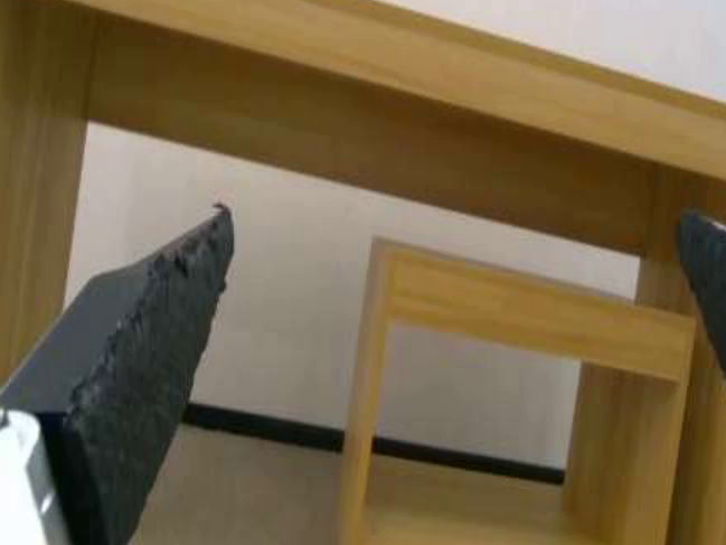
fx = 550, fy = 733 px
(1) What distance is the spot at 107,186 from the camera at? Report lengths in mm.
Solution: Around 1463 millimeters
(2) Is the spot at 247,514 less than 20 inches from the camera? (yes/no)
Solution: No
